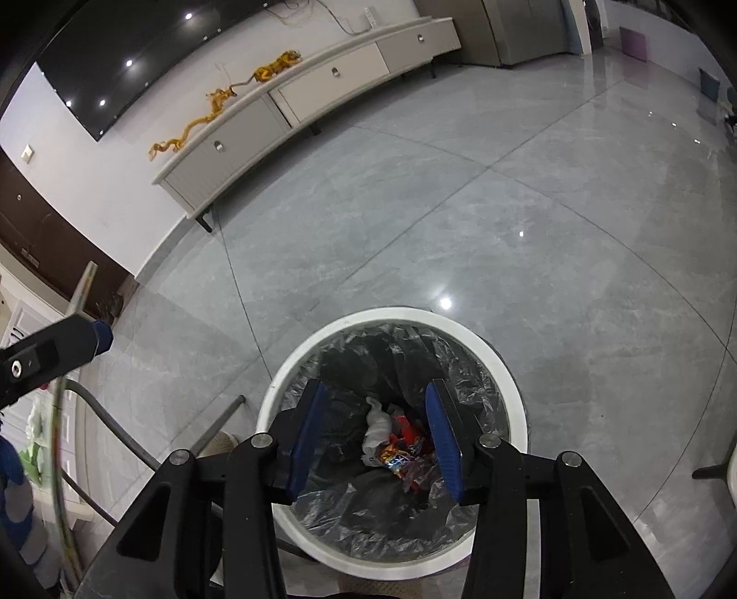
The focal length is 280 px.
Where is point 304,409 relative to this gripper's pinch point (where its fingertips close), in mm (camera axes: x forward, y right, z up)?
(-37, -25, 3)

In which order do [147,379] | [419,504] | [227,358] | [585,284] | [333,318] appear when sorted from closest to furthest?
[419,504] → [585,284] → [333,318] → [227,358] → [147,379]

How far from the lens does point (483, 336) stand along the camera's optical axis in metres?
0.478

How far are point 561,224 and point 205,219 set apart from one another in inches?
61.04

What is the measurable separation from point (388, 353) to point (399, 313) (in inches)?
1.50

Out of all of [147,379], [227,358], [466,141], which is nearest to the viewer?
[227,358]

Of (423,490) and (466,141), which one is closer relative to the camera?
(423,490)

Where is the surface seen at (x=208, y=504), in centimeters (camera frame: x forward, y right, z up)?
(6.0, -5.0, -5.7)

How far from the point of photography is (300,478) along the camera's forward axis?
7.0 centimetres

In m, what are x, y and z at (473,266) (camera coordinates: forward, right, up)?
(0.551, 0.201, 0.096)

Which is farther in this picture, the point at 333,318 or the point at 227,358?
the point at 227,358

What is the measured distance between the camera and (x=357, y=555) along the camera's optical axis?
17.1 centimetres

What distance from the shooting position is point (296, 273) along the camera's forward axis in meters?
0.745

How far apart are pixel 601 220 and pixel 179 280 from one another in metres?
1.539

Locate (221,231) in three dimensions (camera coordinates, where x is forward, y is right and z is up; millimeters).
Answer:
(1104, -684, 369)

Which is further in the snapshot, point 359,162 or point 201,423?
point 359,162

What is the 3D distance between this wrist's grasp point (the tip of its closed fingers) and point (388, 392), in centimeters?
18.5

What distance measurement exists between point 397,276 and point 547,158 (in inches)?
22.72

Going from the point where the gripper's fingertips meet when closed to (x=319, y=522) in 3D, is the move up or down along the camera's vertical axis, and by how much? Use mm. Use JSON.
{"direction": "down", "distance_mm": 150}

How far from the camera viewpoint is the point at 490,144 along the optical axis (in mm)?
726

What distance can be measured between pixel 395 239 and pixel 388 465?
20.26 inches

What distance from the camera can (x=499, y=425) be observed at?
184mm

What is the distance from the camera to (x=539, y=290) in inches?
18.60

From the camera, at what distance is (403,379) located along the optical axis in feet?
0.888

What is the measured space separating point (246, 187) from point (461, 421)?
4.890 feet

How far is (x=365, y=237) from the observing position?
0.708 meters

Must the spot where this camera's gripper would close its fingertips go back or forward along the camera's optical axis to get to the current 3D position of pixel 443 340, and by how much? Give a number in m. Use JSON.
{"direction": "forward", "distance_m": 0.100}
